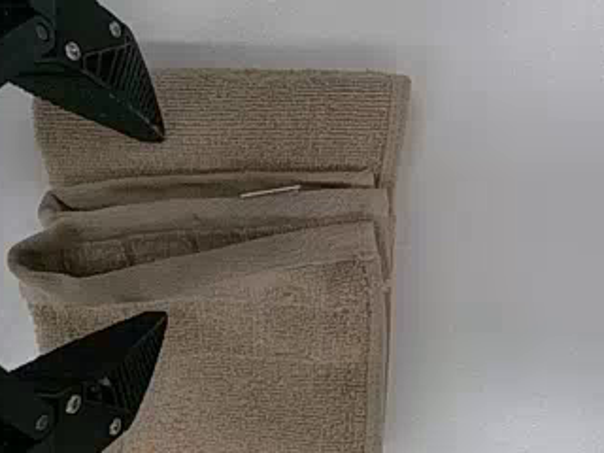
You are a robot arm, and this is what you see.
1. distance from camera to pixel (336, 399), in cm?
21.2 cm
2. Depth estimate for the towel near (282, 369), please. Report lengths in cm.
21.4 cm
3. How far into the scene is pixel (201, 21), counting from the camera, in cm?
20.4 cm
4. Range to pixel (265, 395), in cm?
21.8 cm
5. Depth of pixel (278, 178) from the viewer, in cm?
19.8 cm
6. From the camera's point of view, is pixel (2, 233) more than 14 cm away? Write 1 for yes and 0 for no.
1
7. distance from camera to pixel (591, 319), in cm?
21.5 cm
8. Tell me how far into the scene pixel (176, 374) sits, measured from the camera. Report lengths in cm.
21.8 cm
